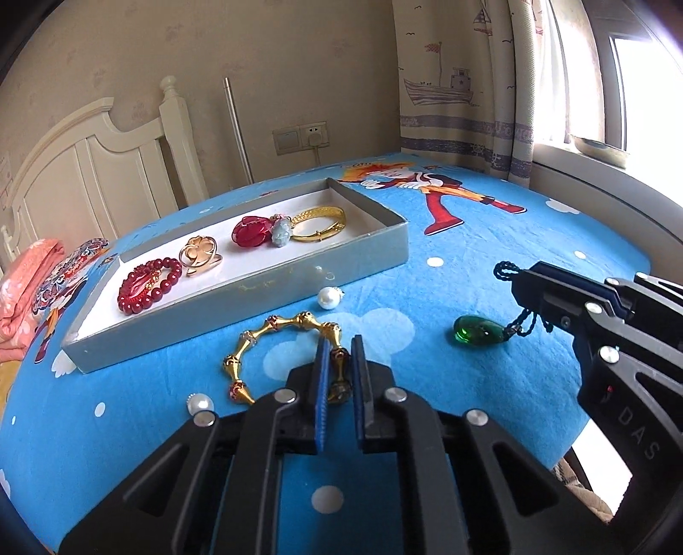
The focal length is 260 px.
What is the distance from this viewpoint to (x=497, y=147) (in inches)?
13.98

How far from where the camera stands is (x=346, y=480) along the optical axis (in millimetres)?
79

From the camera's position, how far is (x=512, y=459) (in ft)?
0.147

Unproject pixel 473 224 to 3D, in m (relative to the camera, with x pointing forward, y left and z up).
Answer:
(0.228, -0.129, 0.054)

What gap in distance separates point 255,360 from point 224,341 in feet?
0.098

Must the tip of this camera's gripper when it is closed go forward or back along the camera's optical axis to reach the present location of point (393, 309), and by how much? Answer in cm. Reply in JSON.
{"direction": "forward", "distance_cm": 2.3}

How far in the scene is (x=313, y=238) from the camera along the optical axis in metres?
0.230

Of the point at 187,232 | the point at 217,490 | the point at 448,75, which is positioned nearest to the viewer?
the point at 217,490

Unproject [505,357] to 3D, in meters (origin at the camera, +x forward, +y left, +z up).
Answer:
(0.111, -0.083, -0.039)

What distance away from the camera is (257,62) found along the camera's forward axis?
1.915 feet

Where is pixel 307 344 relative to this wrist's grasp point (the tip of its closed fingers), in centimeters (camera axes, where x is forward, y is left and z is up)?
(1.1, 1.8, 0.0)

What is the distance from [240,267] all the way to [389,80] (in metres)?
0.833

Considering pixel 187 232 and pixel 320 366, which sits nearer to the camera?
pixel 320 366

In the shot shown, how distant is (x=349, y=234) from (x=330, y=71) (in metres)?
0.744

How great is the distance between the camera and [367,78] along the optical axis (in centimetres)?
66.7

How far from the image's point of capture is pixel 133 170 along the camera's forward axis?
636 mm

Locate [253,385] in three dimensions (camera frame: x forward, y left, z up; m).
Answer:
(0.122, 0.045, -0.053)

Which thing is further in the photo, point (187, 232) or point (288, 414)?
point (187, 232)

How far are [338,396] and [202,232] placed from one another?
254 millimetres

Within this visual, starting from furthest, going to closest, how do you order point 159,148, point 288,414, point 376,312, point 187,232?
point 159,148
point 187,232
point 376,312
point 288,414

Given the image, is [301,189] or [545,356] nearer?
[545,356]

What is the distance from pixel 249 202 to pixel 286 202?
4.4 cm

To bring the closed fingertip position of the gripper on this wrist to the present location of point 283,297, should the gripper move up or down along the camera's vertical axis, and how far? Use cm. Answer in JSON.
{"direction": "up", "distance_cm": 2.4}

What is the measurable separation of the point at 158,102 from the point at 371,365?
1.007 metres

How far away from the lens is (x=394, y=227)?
16.8 centimetres

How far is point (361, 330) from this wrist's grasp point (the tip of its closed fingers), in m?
0.020

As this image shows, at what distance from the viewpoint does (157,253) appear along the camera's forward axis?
257 millimetres
